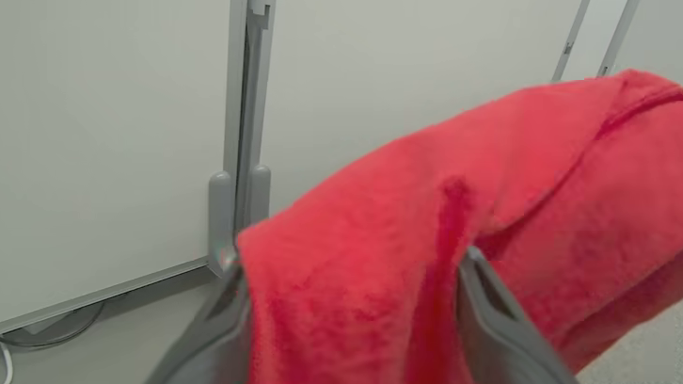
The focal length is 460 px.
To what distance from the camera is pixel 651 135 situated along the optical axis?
119mm

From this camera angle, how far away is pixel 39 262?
0.638m

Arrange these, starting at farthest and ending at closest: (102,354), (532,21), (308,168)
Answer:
(532,21)
(308,168)
(102,354)

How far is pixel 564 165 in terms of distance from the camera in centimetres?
11.4

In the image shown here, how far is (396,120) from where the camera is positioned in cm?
101.1

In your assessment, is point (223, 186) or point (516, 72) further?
point (516, 72)

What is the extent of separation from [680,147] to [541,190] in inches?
1.74

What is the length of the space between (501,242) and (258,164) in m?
0.730

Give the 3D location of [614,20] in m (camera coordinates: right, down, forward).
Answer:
(0.800, -0.505, 1.316)

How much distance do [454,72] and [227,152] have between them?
1.907ft

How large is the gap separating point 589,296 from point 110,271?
73.9 centimetres

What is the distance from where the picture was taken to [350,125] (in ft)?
3.044

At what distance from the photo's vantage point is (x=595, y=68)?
138.2cm

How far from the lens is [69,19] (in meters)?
0.547

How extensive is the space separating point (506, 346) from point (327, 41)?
781mm

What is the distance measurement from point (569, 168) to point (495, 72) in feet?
3.816

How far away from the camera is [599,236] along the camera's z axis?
0.112 metres

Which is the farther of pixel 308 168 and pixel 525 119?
pixel 308 168

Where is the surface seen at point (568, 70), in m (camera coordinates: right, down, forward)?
(0.725, -0.390, 1.444)

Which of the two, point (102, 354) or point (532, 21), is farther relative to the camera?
point (532, 21)

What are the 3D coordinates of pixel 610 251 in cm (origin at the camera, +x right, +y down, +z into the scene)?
(6.8, 1.5, 11.1)

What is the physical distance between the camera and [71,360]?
0.689 metres

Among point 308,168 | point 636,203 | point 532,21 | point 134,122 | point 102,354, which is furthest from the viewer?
point 532,21
